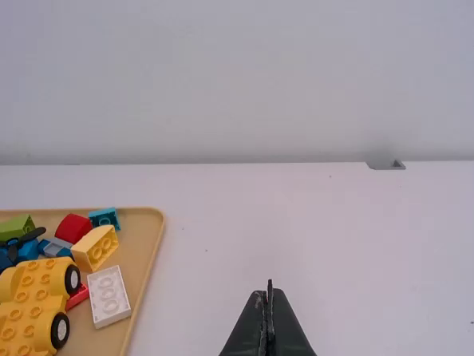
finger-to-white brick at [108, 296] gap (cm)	26.6
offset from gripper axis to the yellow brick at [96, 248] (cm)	left by 18.3 / down by 13.1
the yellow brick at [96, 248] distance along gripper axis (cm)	21.0
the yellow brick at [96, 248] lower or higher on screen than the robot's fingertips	higher
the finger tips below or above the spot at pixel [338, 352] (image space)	above
